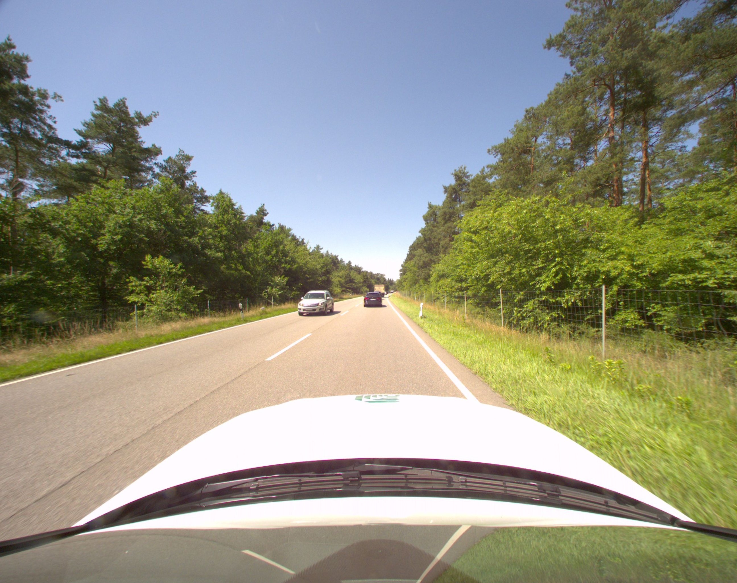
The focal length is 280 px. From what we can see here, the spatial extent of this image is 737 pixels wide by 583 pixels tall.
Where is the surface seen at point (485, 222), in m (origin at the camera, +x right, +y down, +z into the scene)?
(5.42, -3.22, 13.40)

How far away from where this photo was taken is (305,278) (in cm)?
4048

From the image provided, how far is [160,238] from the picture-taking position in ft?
59.9

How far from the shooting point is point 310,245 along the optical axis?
43.5m

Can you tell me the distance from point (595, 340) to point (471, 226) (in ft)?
24.2

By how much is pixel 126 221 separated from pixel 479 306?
2335cm

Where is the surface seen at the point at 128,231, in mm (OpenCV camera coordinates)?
(-14786, -3505, 16665)

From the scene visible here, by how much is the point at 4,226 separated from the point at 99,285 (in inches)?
401

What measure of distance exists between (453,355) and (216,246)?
26.3 metres

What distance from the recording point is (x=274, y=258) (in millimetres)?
35431

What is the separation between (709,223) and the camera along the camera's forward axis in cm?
1076

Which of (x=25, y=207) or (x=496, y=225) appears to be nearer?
(x=496, y=225)

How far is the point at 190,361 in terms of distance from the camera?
625 cm

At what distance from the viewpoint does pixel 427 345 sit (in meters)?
7.64

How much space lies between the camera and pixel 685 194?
34.8 feet

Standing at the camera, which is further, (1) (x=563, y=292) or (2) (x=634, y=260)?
(1) (x=563, y=292)

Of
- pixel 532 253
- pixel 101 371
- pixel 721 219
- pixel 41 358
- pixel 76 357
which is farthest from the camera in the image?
pixel 532 253

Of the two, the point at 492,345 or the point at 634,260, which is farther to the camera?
the point at 634,260

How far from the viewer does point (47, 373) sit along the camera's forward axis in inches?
216

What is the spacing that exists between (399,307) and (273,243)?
2180 cm

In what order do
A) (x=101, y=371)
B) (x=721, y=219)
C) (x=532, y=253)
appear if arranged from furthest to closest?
(x=532, y=253), (x=721, y=219), (x=101, y=371)

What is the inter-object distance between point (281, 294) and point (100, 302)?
14886 mm

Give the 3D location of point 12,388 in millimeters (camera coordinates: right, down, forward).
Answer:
(-6017, 1622, 4592)
